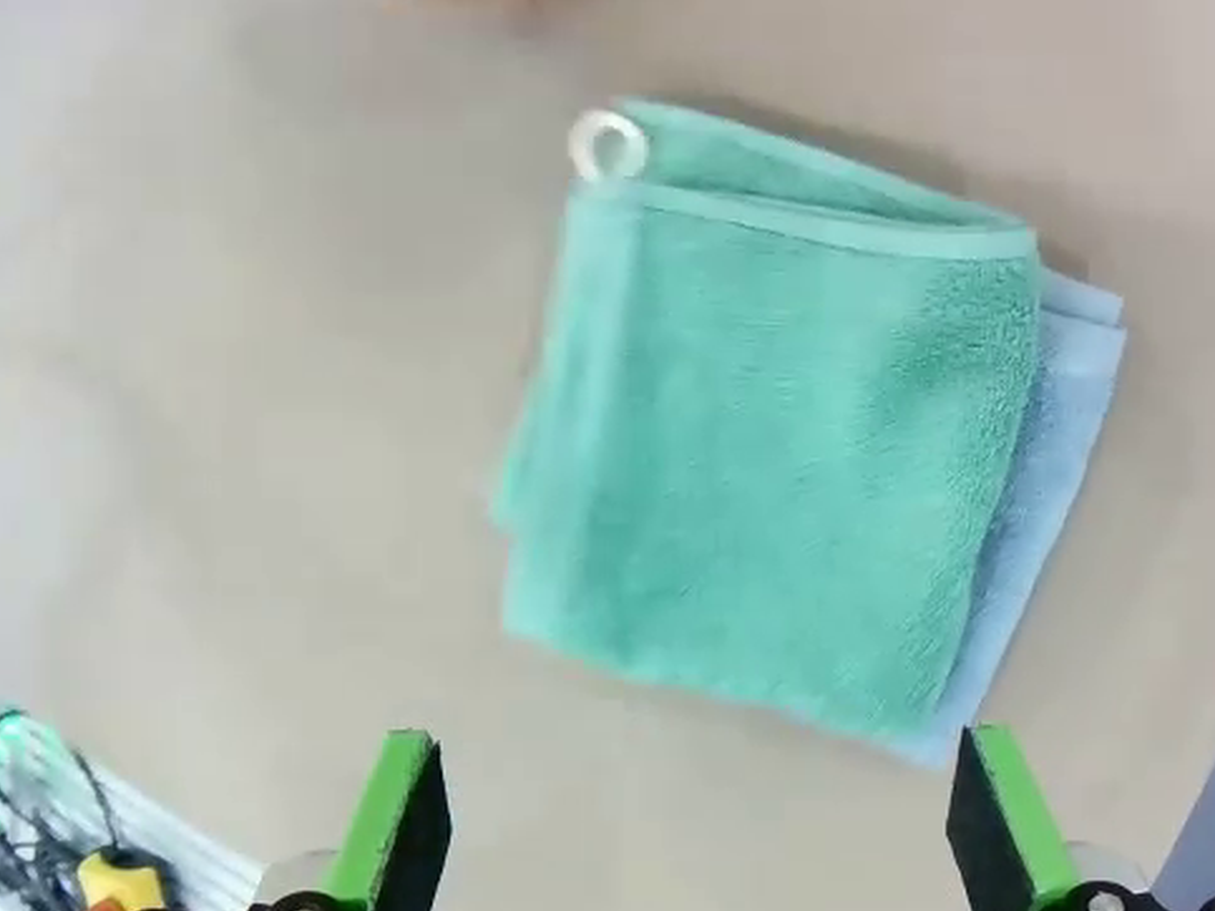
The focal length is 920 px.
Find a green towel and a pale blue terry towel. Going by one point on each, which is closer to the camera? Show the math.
Green towel: pixel (768, 436), depth ≈ 31.1 cm
Pale blue terry towel: pixel (1080, 328), depth ≈ 27.8 cm
Comparison: 27.8 < 31.1
Closer: pale blue terry towel
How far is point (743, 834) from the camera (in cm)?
38.6
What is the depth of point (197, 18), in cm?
38.7
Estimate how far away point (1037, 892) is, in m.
0.096
